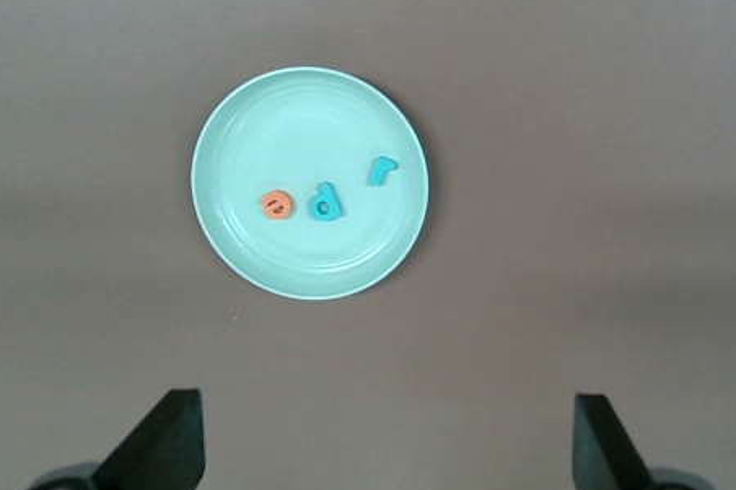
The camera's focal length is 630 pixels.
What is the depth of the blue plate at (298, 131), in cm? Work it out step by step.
Actual size ≈ 19.7 cm
Opposite edges: (192, 183), (427, 183)
Size in the image = 427 - 192 = 235 px
Distance from the camera = focal length * actual size / size in the image = 630 * 19.7 / 235 = 52.8 cm
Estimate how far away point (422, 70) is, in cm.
52.9
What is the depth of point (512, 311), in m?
0.568
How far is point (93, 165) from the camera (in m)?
0.555
